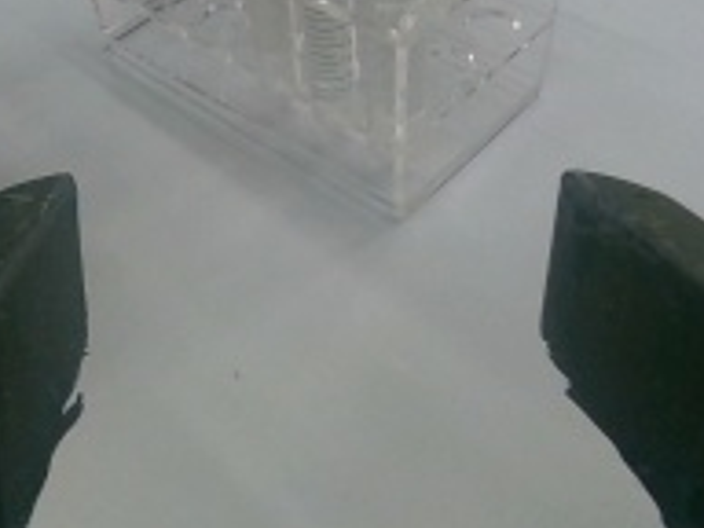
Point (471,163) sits 272 mm from the camera.
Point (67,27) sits 326 mm from the camera.
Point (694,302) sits 81 mm from the camera.
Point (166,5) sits 279 mm from the camera.
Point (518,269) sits 244 mm from the camera.
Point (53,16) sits 331 mm from the camera.
